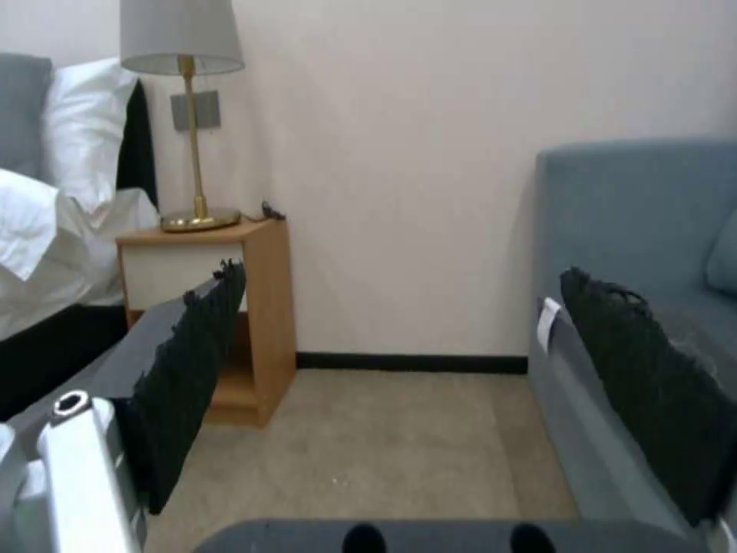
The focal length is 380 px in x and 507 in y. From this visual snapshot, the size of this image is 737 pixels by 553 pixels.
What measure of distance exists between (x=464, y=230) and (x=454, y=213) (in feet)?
0.177

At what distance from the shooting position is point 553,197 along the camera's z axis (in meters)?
1.041

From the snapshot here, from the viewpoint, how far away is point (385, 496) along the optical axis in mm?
863

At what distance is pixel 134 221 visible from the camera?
1235 millimetres

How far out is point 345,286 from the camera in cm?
132.5

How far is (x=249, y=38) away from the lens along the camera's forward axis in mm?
1228

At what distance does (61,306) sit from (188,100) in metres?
0.531

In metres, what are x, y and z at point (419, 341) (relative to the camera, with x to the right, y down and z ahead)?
(0.179, 0.168, 1.321)

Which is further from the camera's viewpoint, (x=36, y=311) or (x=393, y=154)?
(x=393, y=154)

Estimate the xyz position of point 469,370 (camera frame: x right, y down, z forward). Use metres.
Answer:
(0.354, 0.244, 1.313)

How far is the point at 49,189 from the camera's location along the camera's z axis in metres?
0.814

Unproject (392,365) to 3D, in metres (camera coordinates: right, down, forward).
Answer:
(0.086, 0.238, 1.350)

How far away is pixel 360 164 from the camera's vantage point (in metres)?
1.248

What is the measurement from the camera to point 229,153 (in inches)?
51.55

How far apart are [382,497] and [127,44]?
3.492 ft

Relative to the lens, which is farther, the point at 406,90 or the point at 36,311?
the point at 406,90

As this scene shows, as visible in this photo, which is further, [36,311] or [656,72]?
[656,72]

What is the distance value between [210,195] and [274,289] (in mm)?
400

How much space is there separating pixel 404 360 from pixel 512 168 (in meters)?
0.605

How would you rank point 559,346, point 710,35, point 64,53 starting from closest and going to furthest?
point 559,346 → point 710,35 → point 64,53

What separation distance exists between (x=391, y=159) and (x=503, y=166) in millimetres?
355

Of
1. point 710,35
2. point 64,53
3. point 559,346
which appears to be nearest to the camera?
point 559,346

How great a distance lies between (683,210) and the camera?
0.959 metres
